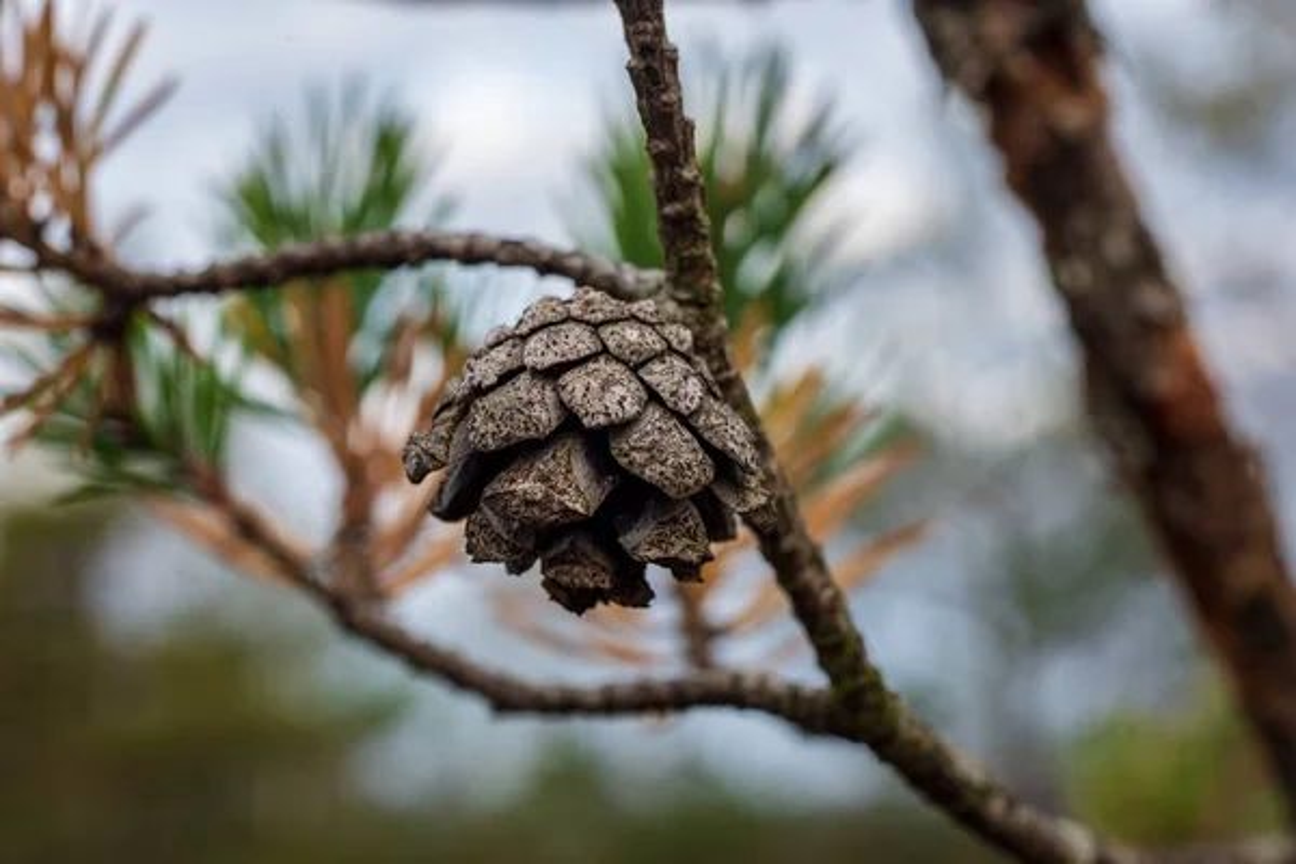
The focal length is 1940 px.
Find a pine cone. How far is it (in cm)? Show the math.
Position in the image: (590, 452)
Opposite edges: (439, 409), (763, 500)
Size in pixels = sqrt((763 - 439)^2 + (500 - 409)^2) = 337 px
Real size ≈ 4.0 cm
Depth = focal length * real size / size in pixels = 1940 * 4.0 / 337 = 23.0 cm
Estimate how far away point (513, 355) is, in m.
0.233
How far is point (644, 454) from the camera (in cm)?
22.4
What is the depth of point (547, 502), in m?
0.224
